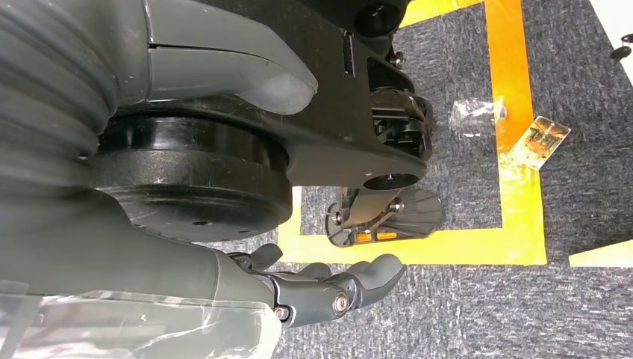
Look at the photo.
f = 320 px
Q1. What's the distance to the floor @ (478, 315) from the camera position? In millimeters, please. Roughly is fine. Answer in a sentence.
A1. The scene depth at the floor @ (478, 315) is 617 mm.

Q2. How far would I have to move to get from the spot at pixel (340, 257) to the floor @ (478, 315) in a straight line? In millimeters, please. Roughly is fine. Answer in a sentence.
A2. Going straight from the spot at pixel (340, 257) to the floor @ (478, 315) covers 312 mm.

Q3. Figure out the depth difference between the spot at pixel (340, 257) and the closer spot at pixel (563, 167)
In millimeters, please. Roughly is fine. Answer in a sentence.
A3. The offset in depth of the spot at pixel (340, 257) relative to the spot at pixel (563, 167) is 170 mm.

